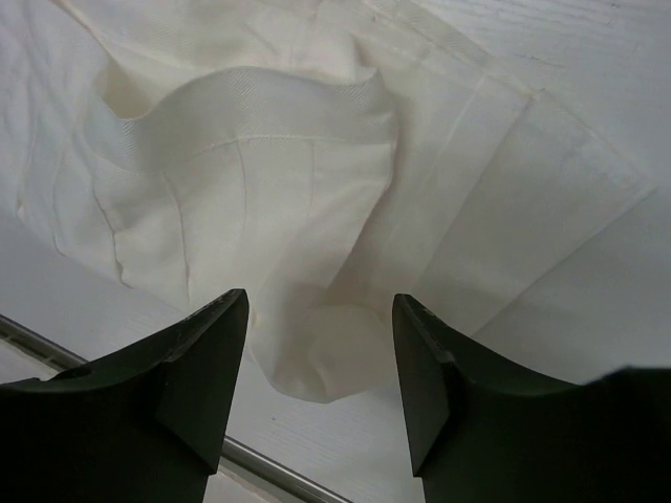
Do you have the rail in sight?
yes

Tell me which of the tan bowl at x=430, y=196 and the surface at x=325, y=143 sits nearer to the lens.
No tan bowl in view, so I can't say.

